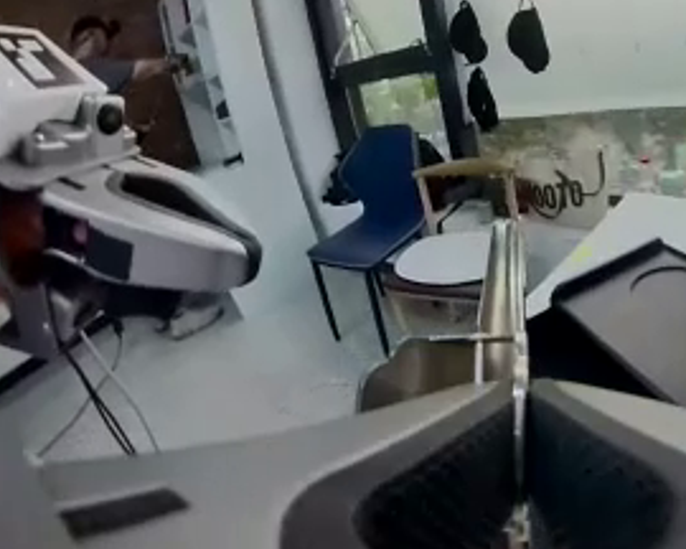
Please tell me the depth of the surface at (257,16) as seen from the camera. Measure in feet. 6.5
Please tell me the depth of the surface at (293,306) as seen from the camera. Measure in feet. 7.3
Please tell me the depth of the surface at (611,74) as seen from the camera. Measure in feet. 3.2
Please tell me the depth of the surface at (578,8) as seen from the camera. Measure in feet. 3.1
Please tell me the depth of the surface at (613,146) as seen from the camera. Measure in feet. 3.7
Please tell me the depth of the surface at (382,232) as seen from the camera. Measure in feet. 5.2
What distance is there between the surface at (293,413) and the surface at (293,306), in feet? 2.6
